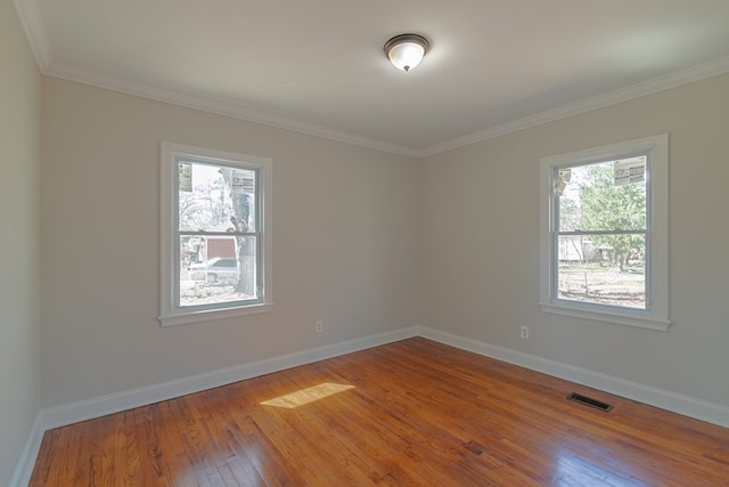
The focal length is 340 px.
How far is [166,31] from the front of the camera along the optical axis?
2.14 m

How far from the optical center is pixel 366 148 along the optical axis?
4406 mm

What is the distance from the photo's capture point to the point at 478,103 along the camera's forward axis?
3.24 meters

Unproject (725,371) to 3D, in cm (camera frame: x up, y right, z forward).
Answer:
(-95, 267, 255)

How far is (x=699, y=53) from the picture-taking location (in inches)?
94.7

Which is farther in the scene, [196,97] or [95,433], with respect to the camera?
[196,97]

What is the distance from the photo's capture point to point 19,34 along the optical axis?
1.94 meters

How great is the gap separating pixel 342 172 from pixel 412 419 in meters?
2.77

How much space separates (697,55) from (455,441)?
320 centimetres

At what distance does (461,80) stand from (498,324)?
2662 millimetres

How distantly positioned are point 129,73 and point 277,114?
1268 mm

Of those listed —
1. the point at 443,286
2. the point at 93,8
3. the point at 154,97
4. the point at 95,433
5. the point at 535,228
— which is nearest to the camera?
the point at 93,8

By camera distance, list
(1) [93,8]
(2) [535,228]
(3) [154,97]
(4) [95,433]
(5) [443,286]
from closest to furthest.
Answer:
(1) [93,8] → (4) [95,433] → (3) [154,97] → (2) [535,228] → (5) [443,286]

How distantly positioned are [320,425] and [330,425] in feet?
0.25

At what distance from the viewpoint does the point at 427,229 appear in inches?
191

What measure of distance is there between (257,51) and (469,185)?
287 centimetres

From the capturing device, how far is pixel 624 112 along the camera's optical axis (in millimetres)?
3010

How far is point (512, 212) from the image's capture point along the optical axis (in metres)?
3.85

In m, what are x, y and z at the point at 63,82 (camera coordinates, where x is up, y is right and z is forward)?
(1.19, -2.24, 2.55)

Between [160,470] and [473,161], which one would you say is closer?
[160,470]

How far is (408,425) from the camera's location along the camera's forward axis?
253 cm

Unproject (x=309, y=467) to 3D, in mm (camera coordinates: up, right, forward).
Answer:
(-1358, -336, 2090)

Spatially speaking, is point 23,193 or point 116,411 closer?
point 23,193
